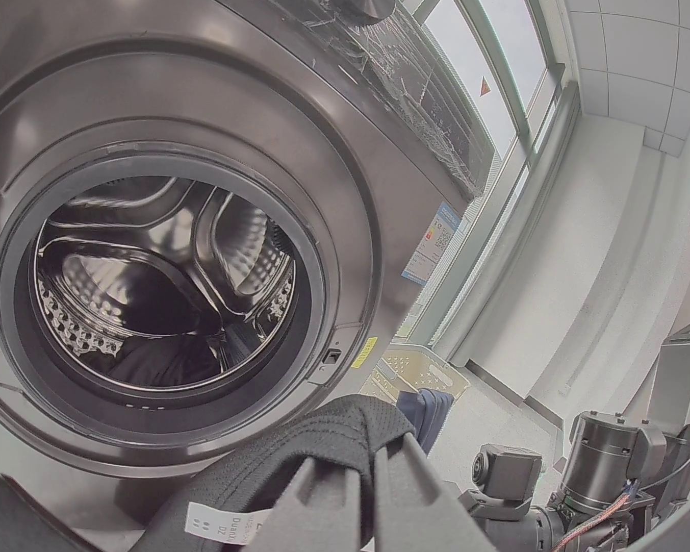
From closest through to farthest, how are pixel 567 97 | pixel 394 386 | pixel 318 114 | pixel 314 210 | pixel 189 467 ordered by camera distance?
pixel 318 114 → pixel 314 210 → pixel 189 467 → pixel 394 386 → pixel 567 97

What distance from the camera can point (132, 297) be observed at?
0.429m

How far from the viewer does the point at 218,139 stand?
16.7 cm

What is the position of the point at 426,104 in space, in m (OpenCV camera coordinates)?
(0.078, -0.168, 0.222)

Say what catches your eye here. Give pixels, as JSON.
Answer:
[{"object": "garment", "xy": [281, 458]}]

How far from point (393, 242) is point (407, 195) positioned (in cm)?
5.6

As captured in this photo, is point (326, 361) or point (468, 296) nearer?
point (326, 361)

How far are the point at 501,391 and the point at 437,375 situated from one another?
1.548 metres

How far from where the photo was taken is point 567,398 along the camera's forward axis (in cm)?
172.9

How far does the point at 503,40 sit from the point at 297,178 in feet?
6.585

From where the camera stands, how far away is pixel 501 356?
1994mm

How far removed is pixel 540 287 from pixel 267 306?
2182mm

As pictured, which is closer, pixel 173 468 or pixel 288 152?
pixel 288 152

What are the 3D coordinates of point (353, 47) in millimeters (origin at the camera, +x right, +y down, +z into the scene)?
(4, -177, 163)

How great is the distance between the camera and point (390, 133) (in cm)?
22.5

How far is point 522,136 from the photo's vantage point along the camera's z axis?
5.624 feet

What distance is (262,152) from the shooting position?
0.189 metres

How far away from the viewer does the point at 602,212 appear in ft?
5.156
